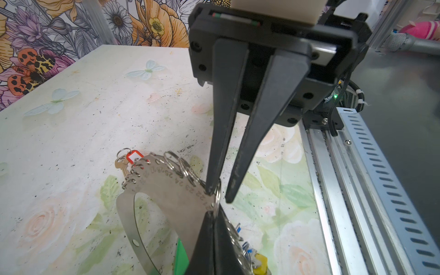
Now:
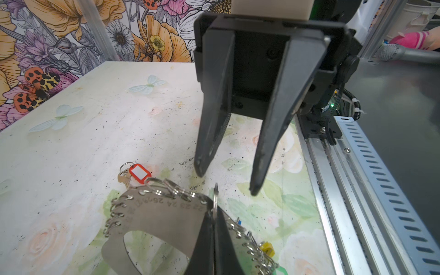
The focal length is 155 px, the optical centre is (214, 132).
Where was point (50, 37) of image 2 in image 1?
[43, 17]
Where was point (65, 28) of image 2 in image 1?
[58, 7]
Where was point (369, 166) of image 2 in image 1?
[370, 158]
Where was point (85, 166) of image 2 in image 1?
[82, 151]
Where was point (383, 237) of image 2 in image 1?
[379, 227]
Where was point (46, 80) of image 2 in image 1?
[40, 63]
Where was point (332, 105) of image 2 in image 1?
[335, 96]
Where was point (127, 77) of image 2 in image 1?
[125, 62]
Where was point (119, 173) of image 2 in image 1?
[116, 159]
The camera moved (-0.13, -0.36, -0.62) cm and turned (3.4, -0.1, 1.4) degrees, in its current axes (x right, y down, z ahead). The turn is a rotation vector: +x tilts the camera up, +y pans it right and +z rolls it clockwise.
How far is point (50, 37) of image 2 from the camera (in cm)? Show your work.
Same point in image 1: (43, 17)
Lens distortion: small, but non-square pixels can throw off triangulation
Estimated depth ≈ 50.0 cm
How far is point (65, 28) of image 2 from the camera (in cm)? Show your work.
Same point in image 1: (58, 7)
Lens distortion: small, but non-square pixels can throw off triangulation
Estimated depth ≈ 54.0 cm
